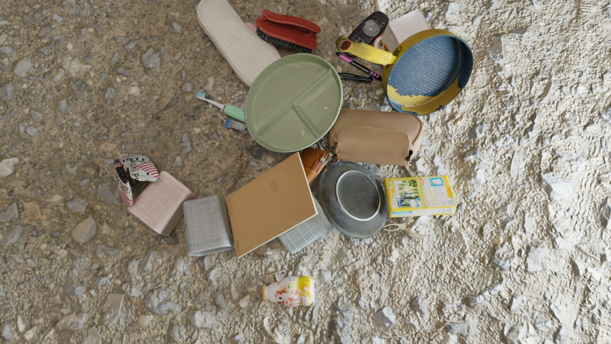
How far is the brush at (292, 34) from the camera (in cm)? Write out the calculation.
Edge pixels: (255, 21), (316, 40)
Actual size across the line of sight ≈ 14.5 cm
Apparent size = √((316 - 255)² + (40 - 21)²) = 64 px
Focal length ≈ 440 px
Depth = focal length · actual size / apparent size = 440 · 14.5 / 64 = 99.7 cm
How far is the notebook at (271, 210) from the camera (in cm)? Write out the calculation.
Edge pixels: (298, 152), (237, 256)
Actual size across the line of sight ≈ 25.2 cm
Apparent size = √((298 - 237)² + (256 - 152)²) = 121 px
Depth = focal length · actual size / apparent size = 440 · 25.2 / 121 = 91.6 cm
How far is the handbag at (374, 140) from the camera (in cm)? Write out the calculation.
Edge pixels: (327, 135), (421, 142)
Actual size across the line of sight ≈ 20.2 cm
Apparent size = √((421 - 327)² + (142 - 135)²) = 94 px
Depth = focal length · actual size / apparent size = 440 · 20.2 / 94 = 94.6 cm
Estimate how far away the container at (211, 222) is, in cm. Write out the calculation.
Edge pixels: (201, 197), (212, 253)
Actual size across the line of sight ≈ 12.3 cm
Apparent size = √((212 - 201)² + (253 - 197)²) = 57 px
Depth = focal length · actual size / apparent size = 440 · 12.3 / 57 = 94.9 cm
